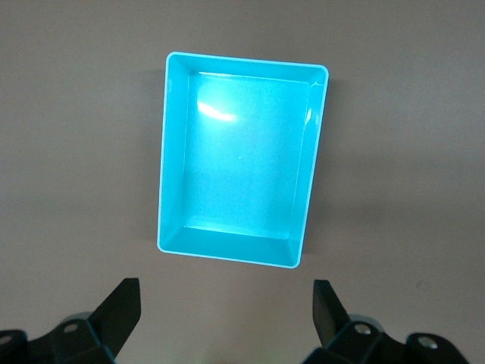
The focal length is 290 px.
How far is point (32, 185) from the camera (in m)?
0.590
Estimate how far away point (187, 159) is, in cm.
56.2
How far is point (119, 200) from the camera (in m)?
0.587
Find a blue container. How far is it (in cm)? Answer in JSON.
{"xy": [239, 156], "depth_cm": 55.6}
